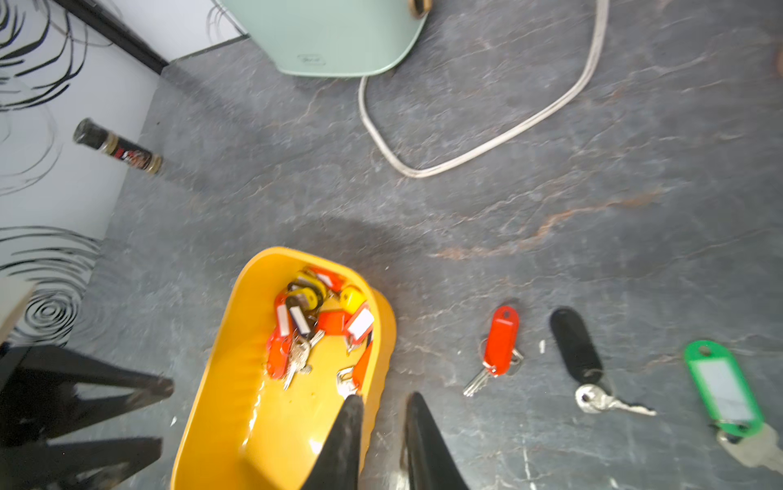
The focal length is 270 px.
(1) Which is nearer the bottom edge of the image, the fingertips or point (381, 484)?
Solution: point (381, 484)
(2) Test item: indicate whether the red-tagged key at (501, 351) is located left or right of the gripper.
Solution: right
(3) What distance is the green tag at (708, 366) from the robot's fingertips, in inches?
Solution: 8.4 inches
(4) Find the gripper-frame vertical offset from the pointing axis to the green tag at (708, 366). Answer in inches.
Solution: down 2.0 inches
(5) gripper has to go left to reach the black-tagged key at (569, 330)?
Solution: no
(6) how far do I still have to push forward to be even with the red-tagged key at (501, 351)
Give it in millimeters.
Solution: 89 millimeters
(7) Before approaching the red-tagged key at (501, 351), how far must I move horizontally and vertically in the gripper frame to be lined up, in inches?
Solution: right 3.4 inches / down 2.8 inches
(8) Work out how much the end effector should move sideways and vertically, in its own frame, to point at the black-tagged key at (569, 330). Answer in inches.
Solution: right 5.3 inches / down 2.1 inches
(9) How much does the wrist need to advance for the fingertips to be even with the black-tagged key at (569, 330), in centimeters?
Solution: 9.0 centimeters
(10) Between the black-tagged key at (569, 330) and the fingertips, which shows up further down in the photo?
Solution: the fingertips
